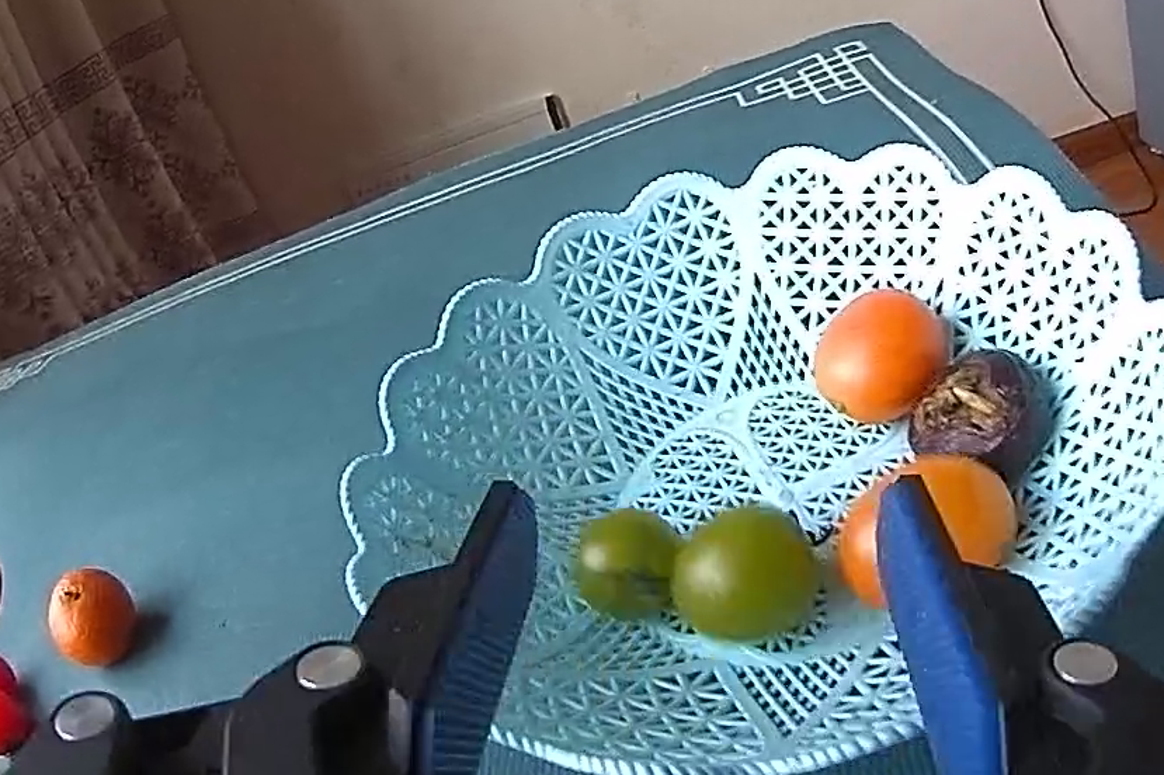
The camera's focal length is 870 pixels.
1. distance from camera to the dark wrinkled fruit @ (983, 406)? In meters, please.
0.210 m
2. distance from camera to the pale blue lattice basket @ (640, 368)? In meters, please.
0.290 m
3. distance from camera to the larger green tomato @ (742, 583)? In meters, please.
0.184 m
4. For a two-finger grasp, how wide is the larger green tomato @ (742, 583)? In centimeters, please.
3.4 cm
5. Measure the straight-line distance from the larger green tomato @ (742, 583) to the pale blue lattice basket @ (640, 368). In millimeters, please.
117 mm
